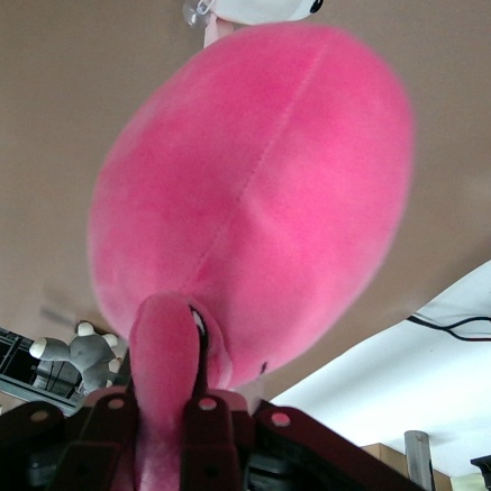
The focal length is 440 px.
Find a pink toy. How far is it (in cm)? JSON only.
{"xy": [249, 193], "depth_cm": 17.7}
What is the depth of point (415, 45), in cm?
47.6
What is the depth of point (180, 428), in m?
0.11
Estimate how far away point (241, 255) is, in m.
0.17
